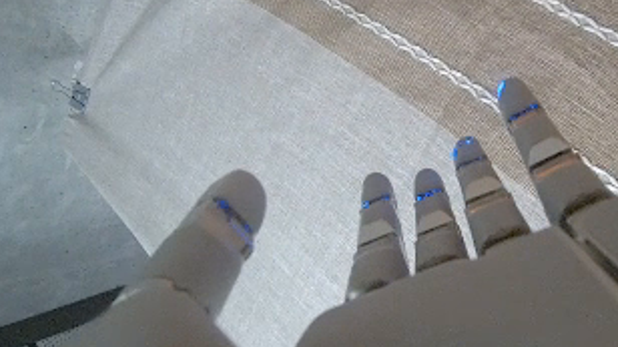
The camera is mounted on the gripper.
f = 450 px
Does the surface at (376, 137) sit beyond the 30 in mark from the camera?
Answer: No
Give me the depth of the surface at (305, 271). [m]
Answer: That's 0.615 m.
